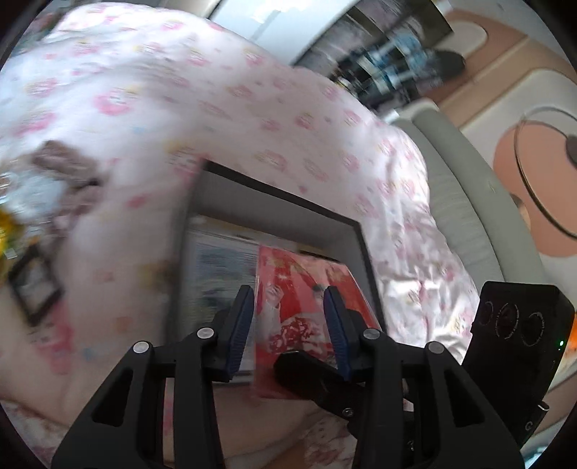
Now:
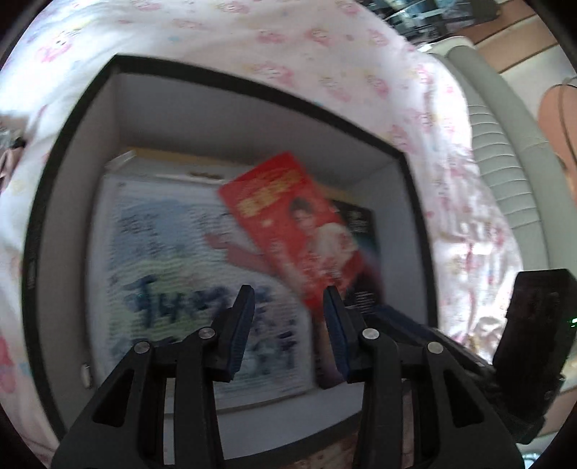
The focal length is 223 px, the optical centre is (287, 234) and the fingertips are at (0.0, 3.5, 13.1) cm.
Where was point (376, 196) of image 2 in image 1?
[344, 252]
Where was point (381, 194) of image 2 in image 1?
[346, 252]
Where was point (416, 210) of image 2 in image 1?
[367, 264]
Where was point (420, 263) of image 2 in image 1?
[373, 301]
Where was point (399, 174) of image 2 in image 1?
[357, 237]
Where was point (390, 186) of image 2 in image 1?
[352, 246]
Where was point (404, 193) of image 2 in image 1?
[360, 251]
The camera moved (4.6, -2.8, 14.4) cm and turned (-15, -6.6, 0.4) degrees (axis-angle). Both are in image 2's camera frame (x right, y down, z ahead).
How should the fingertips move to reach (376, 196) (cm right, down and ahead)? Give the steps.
In image 1: (344, 252)
Lens distortion: small
With the camera's turn undone = (344, 252) rotated by (15, 6.6, -0.4) degrees = (373, 192)
Shift in y = 192 - 196 = -4 px, too small to triangulate
Depth ≈ 24.2 cm
Right of the camera ≈ 10.3 cm
Down from the camera ≈ -4.5 cm
From the fingertips = (right, down, depth) - fingertips = (10.3, -4.5, 24.2) - (0.0, 3.5, 13.1) = (10.3, -8.0, 11.1) cm
Is that point where the fingertips would close? no
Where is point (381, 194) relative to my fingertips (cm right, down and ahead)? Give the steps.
In image 1: (346, 252)
Lens distortion: small
With the camera's turn undone = (346, 252) rotated by (15, 6.6, -0.4) degrees = (376, 192)
Shift in x = 376 - 381 = -5 px, too small to triangulate
Depth ≈ 23.7 cm
Right of the camera ≈ 10.7 cm
Down from the camera ≈ -4.6 cm
From the fingertips = (right, down, depth) - fingertips = (10.7, -4.6, 23.7) - (0.0, 3.5, 13.1) = (10.7, -8.1, 10.6) cm
Is that point where the fingertips would close? no
